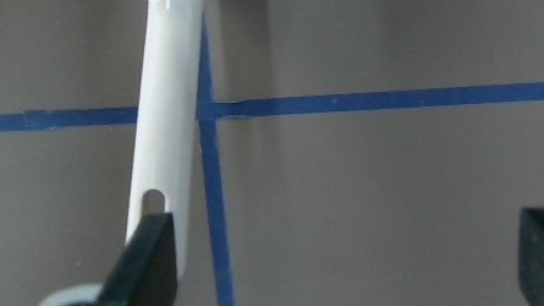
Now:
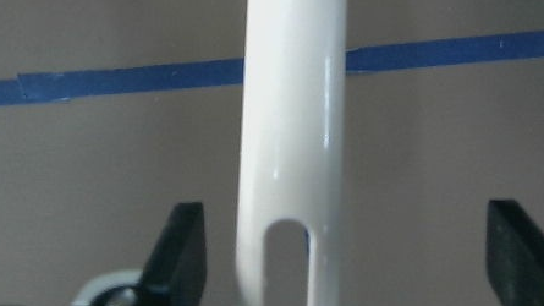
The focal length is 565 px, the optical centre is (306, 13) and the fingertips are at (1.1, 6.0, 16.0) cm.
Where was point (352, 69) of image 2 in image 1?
[236, 114]
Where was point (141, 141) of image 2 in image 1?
[100, 157]
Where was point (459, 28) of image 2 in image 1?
[305, 90]
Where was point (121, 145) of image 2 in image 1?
[87, 159]
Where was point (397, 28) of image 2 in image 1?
[265, 88]
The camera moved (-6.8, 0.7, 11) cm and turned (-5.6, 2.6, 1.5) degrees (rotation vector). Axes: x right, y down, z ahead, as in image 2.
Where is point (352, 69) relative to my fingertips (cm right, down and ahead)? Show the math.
Same point in image 1: (236, 114)
Lens distortion: small
Without the rotation = (236, 114) rotated by (5.6, -2.6, -1.5) degrees = (213, 60)
Parallax in x = 213 - 352 = -139 px
Pixels from centre = 213 - 306 = -93 px
Depth = (focal length * move right - pixels from centre * move ahead) / parallax = (565 * (-6.8) - (-93) * 11) / (-139) = (-3842 - (-1023)) / (-139) = -2819 / (-139) = 20.3 cm
Right of the camera = (x - centre x) * depth / focal length = (352 - 306) * 20.3 / 565 = 1.7 cm
Down from the camera = (y - centre y) * depth / focal length = (69 - 13) * 20.3 / 565 = 2.0 cm
From the fingertips = (right, down, depth) - fingertips = (1.7, 2.0, 20.3) - (1.1, 6.0, 16.0) = (0.6, -4.0, 4.3) cm
Is that point where the fingertips would close? no
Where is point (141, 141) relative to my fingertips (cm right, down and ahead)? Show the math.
Same point in image 1: (100, 157)
Lens distortion: small
Without the rotation = (100, 157) rotated by (5.6, -2.6, -1.5) degrees = (78, 107)
Parallax in x = 78 - 141 = -63 px
Pixels from centre = 78 - 306 = -228 px
Depth = (focal length * move right - pixels from centre * move ahead) / parallax = (565 * (-6.8) - (-228) * 11) / (-63) = (-3842 - (-2508)) / (-63) = -1334 / (-63) = 21.2 cm
Right of the camera = (x - centre x) * depth / focal length = (141 - 306) * 21.2 / 565 = -6.2 cm
Down from the camera = (y - centre y) * depth / focal length = (141 - 13) * 21.2 / 565 = 4.8 cm
From the fingertips = (right, down, depth) - fingertips = (-6.2, 4.8, 21.2) - (1.1, 6.0, 16.0) = (-7.3, -1.2, 5.2) cm
Is that point where the fingertips would close? no
